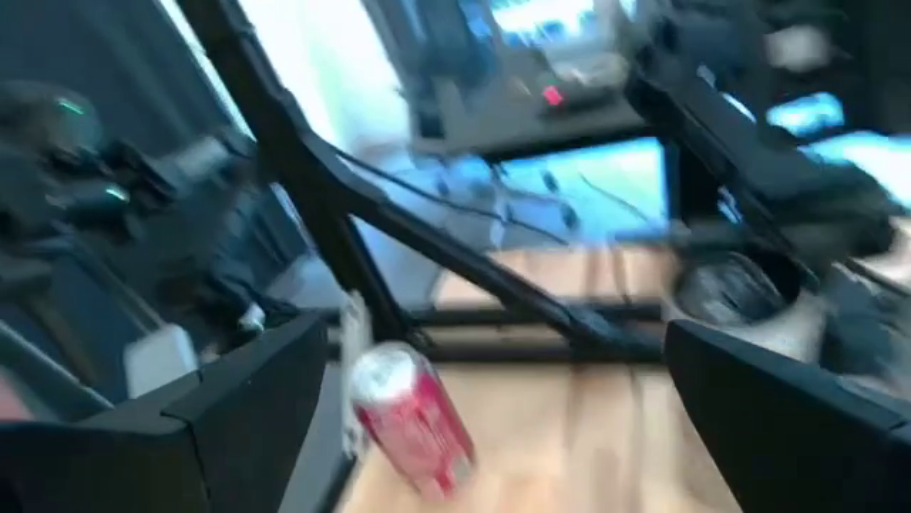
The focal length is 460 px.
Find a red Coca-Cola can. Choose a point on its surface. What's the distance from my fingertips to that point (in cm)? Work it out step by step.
Where the fingertips would meet: pixel (506, 333), depth ≈ 10.9 cm
Red Coca-Cola can: pixel (406, 413), depth ≈ 31.9 cm
Forward = object depth - fingertip depth = 31.9 - 10.9 = 21.0 cm
Right of the fingertips ≈ -4.9 cm
Down from the fingertips ≈ 9.2 cm
Total distance = sqrt(forward^2 + right^2 + down^2) = sqrt(21.0^2 + (-4.9)^2 + 9.2^2) = 23.4 cm
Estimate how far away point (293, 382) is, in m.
0.087
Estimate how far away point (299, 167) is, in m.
0.375
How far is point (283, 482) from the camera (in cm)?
8.6
